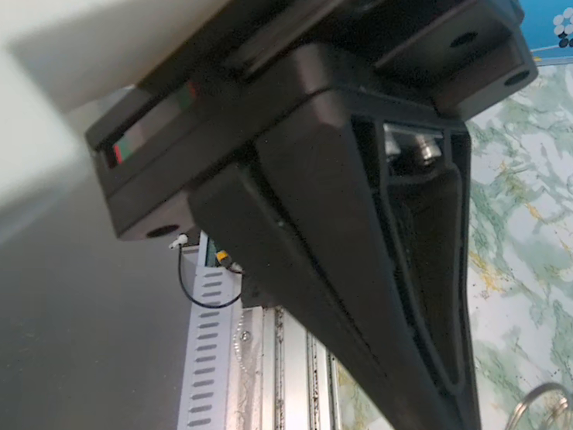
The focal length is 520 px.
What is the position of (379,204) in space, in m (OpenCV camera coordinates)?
(0.020, -0.002, 0.105)

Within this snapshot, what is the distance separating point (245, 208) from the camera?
0.380ft

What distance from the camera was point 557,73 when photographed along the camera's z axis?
2.315 feet

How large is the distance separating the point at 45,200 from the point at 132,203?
75 millimetres

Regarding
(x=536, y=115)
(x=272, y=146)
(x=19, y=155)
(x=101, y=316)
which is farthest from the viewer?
(x=536, y=115)

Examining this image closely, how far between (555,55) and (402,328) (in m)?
0.859

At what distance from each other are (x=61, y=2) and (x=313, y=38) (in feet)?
0.173

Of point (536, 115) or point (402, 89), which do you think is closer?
point (402, 89)

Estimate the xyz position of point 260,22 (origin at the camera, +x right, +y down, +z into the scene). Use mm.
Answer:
(-4, -37, 110)

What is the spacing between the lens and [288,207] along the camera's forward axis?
111 mm

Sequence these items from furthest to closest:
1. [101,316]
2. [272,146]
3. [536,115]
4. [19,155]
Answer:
[536,115] → [101,316] → [272,146] → [19,155]

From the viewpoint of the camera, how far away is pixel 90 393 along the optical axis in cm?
52.8

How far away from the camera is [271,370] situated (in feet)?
1.662

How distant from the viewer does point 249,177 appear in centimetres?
11.5

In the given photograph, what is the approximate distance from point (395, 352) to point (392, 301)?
0.036 feet

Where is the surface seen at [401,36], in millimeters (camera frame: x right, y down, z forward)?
(26, -37, 111)

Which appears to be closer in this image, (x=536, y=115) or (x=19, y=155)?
(x=19, y=155)

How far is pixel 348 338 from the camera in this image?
11.5cm

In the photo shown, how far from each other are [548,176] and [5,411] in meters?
0.587

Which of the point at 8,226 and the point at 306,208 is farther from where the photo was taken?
the point at 306,208

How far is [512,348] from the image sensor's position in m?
0.469

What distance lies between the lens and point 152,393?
0.518 meters

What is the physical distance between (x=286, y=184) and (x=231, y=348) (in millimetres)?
440
